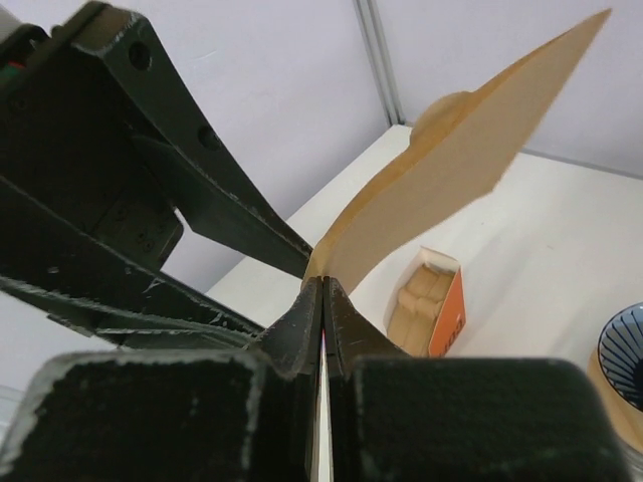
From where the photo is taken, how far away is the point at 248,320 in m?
0.14

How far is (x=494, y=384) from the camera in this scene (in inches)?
1.26

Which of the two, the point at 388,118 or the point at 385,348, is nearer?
the point at 385,348

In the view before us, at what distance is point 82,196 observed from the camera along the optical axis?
12.8cm

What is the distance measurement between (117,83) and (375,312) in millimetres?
520

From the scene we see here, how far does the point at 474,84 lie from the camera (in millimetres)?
718

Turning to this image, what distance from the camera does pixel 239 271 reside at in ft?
2.51

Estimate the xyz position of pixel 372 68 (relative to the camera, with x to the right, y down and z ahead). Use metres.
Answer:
(0.101, -0.382, 0.855)

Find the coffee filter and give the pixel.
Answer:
(452, 171)

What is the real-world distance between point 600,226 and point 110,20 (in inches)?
25.05

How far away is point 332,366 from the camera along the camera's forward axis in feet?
0.23

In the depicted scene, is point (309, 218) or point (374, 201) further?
point (309, 218)

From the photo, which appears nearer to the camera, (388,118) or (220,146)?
(220,146)

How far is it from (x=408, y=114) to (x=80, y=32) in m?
0.88

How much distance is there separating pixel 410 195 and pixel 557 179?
2.040 ft

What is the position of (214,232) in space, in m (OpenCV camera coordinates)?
(-0.048, -0.005, 0.168)

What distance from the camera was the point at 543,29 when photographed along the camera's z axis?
564mm

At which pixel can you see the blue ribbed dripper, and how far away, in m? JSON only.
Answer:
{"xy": [623, 356], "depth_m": 0.325}

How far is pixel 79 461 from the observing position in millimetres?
29
